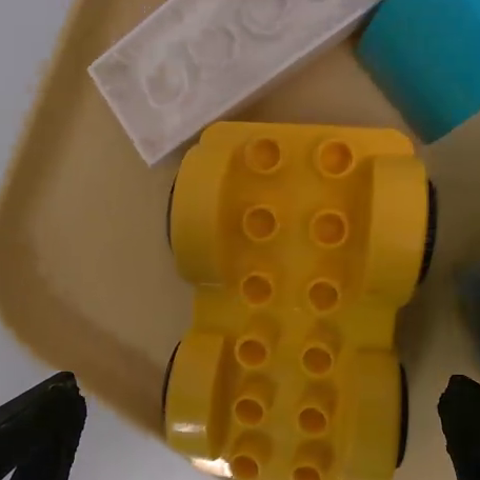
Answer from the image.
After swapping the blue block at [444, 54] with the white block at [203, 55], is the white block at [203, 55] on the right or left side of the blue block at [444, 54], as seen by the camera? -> right
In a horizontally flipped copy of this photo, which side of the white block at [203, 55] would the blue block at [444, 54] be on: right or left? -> left
